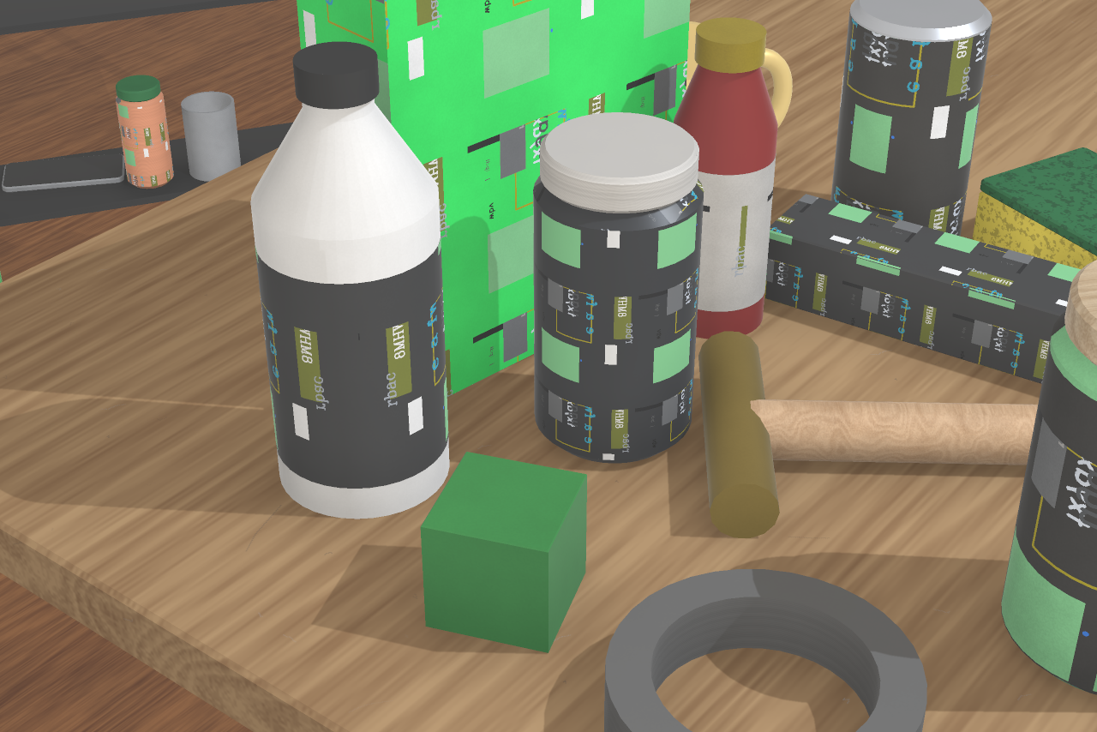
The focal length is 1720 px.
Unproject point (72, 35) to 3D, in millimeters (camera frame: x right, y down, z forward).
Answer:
(-944, -655, 3416)

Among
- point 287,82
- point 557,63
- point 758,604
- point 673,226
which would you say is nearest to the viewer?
point 758,604

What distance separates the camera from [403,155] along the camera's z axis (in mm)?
628

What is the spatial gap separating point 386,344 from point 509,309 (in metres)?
0.125

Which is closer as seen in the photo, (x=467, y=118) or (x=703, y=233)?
(x=467, y=118)

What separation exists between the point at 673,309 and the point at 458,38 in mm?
135

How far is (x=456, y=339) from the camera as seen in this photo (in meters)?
0.741

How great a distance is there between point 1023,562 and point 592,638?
154 millimetres

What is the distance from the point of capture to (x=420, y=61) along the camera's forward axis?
2.170ft

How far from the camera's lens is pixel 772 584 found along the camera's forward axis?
611 millimetres

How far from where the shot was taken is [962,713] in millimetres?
591

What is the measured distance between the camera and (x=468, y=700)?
0.596 m

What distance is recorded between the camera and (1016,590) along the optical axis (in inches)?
23.84

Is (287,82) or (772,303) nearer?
(772,303)

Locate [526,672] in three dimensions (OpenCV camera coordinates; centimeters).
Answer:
(-0.8, 10.8, 60.8)

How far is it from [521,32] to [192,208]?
277 mm

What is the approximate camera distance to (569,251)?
2.158 ft

